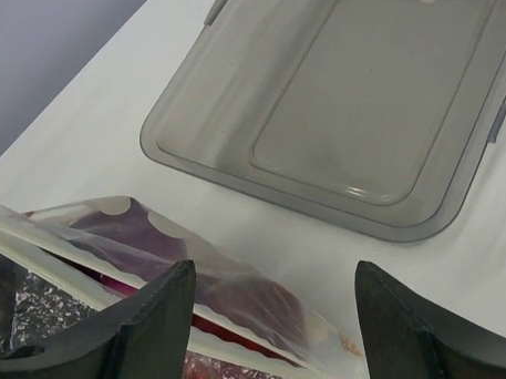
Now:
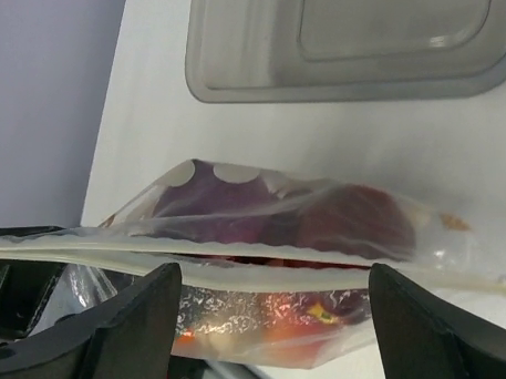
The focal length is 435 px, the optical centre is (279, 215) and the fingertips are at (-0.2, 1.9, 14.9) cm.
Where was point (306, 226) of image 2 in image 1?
[226, 296]
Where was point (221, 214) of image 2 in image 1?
[152, 254]
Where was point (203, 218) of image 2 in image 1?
[133, 251]
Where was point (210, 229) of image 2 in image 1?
[136, 263]
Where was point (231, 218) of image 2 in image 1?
[160, 262]
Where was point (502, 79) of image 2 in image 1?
[409, 239]
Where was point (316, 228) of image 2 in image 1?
[235, 302]
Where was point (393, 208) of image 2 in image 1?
[301, 313]
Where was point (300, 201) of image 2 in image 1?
[223, 273]
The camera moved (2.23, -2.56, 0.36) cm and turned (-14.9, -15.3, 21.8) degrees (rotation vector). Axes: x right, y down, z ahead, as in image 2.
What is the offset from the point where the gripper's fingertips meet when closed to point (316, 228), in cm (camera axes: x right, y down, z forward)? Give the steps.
Match in image 1: (235, 302)
Lens distortion: small
With the camera's turn undone = (235, 302) rotated by (14.9, 15.3, -21.8) degrees = (364, 178)
Shift in y = 178 - 228 = -50 px
Pixels from centre = 178 - 215 = -37 px
Depth = (focal length * move down - pixels from centre * move ahead) / shift = (435 * (-2.56) - (-37) * 0.36) / (-50) = (-1113.6 - (-13.32)) / (-50) = -1100.28 / (-50) = 22.0 cm
Right of the camera = (x - centre x) * depth / focal length = (316 - 279) * 22.0 / 435 = 1.9 cm
Down from the camera = (y - centre y) * depth / focal length = (228 - 215) * 22.0 / 435 = 0.7 cm
Offset = (right, down, depth) - fingertips = (1.9, 0.7, 22.0) - (-0.2, 1.9, 14.9) = (2.1, -1.2, 7.1) cm
Between the fingers? no
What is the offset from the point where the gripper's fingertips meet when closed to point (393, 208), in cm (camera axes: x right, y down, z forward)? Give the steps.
Match in image 1: (301, 313)
Lens distortion: small
With the camera's turn undone = (301, 313) rotated by (14.9, 15.3, -21.8) degrees = (433, 164)
Shift in y = 164 - 208 = -44 px
Pixels from centre = 164 - 215 = -51 px
Depth = (focal length * move down - pixels from centre * move ahead) / shift = (435 * (-2.56) - (-51) * 0.36) / (-44) = (-1113.6 - (-18.36)) / (-44) = -1095.24 / (-44) = 24.9 cm
Right of the camera = (x - centre x) * depth / focal length = (393 - 279) * 24.9 / 435 = 6.5 cm
Down from the camera = (y - centre y) * depth / focal length = (208 - 215) * 24.9 / 435 = -0.4 cm
Offset = (right, down, depth) - fingertips = (6.5, -0.4, 24.9) - (-0.2, 1.9, 14.9) = (6.7, -2.3, 10.0) cm
Between the fingers? no
